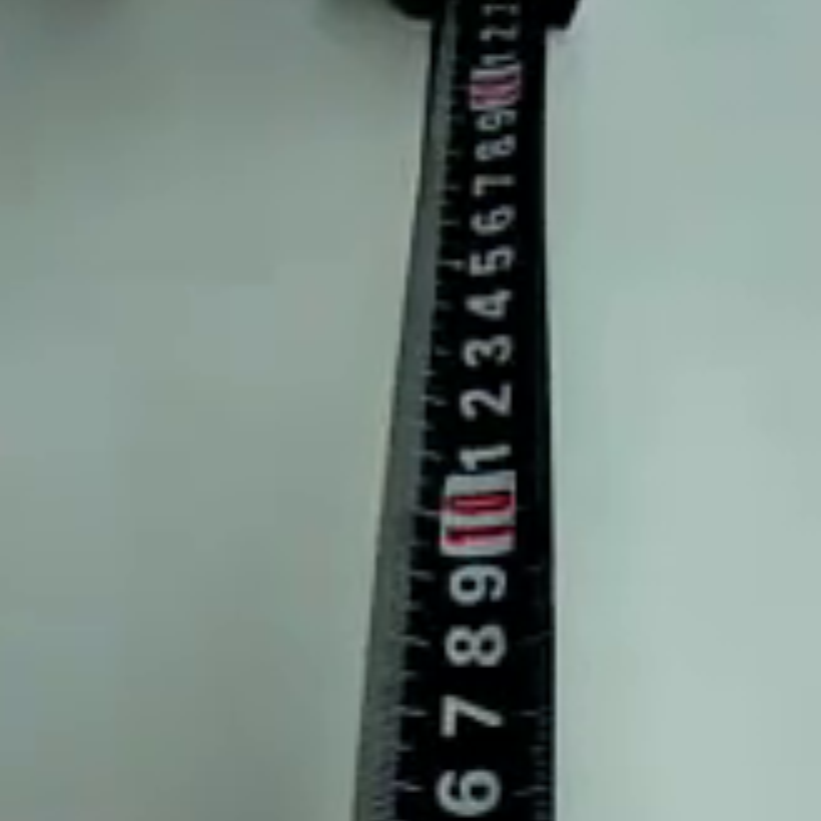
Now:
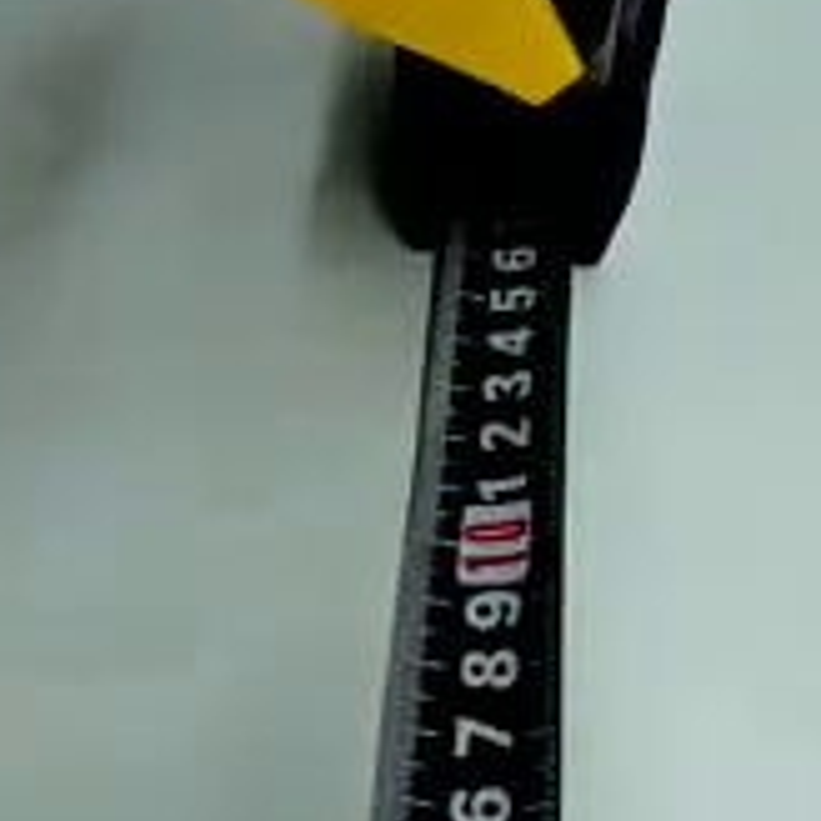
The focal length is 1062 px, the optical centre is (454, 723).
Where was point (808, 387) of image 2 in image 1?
[748, 118]
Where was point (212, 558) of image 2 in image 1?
[236, 215]
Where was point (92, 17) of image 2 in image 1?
out of view
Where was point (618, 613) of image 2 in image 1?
[581, 257]
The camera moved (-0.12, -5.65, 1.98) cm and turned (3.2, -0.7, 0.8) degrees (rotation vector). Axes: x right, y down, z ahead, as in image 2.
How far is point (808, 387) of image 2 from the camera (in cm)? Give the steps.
In image 1: (748, 118)
Lens distortion: too large to triangulate
Depth by eye: about 17.6 cm
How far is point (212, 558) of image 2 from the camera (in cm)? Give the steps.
In image 1: (236, 215)
Lens distortion: too large to triangulate
Depth by eye: about 16.0 cm
